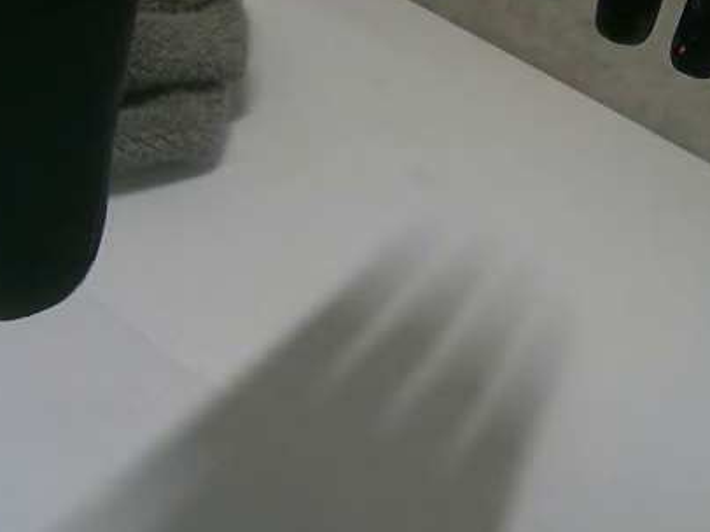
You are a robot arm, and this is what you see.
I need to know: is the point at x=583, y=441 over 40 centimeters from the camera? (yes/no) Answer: no
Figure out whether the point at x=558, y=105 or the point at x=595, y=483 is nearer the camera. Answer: the point at x=595, y=483
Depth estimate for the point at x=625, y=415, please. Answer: 34.5 centimeters
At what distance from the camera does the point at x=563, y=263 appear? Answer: 42.0 centimeters
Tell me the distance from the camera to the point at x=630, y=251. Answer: 45.3 centimeters
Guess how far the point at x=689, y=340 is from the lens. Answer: 40.2 centimeters
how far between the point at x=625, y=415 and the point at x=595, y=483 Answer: 5.1 centimeters
